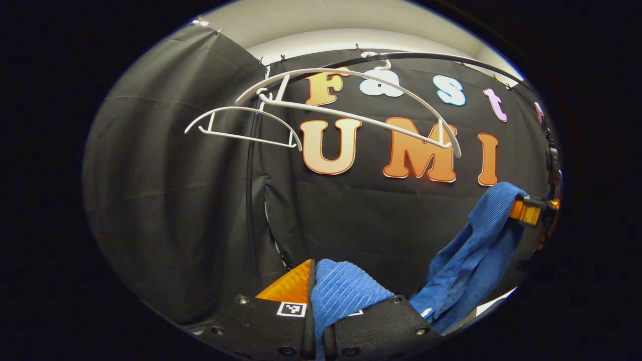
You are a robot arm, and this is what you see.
Question: Compute the norm of the vector from point (x=293, y=239) to point (x=395, y=178). Measure in millimeters. A rough figure will do. Use a full sentence.
Answer: Measured in 3D, the distance from point (x=293, y=239) to point (x=395, y=178) is 704 mm.

Question: Is point (x=435, y=165) in front of point (x=277, y=246), as seen from the camera? Write 1 for yes and 0 for no.
Answer: 1

Question: Which is closer to where the photo was taken from, point (x=426, y=85) or point (x=293, y=239)? Use a full sentence.
Answer: Looking at point (x=426, y=85) and point (x=293, y=239), what sits nearer the lens is point (x=426, y=85).

Question: Distance, point (x=277, y=246) to point (x=435, y=165)? Measure in millimeters. A rough figure will do. Tell me briefly.
Answer: The estimated distance from point (x=435, y=165) to point (x=277, y=246) is 1014 mm.

Question: depth from camera for point (x=350, y=103)
Measure in millimeters. A rough figure will do. Tell me briefly.
Answer: The distance from the camera to point (x=350, y=103) is 692 mm.

Question: How far away does point (x=395, y=178) sit from the point where this was shot? Measure in millimeters. A rough figure will do. Tell me briefly.
Answer: Point (x=395, y=178) lies at roughly 655 mm from the camera.

Question: Find the depth of point (x=202, y=232). Measure in millimeters. A rough figure will do. Use a full sentence.
Answer: Relative to the camera, point (x=202, y=232) sits at a depth of 519 mm.

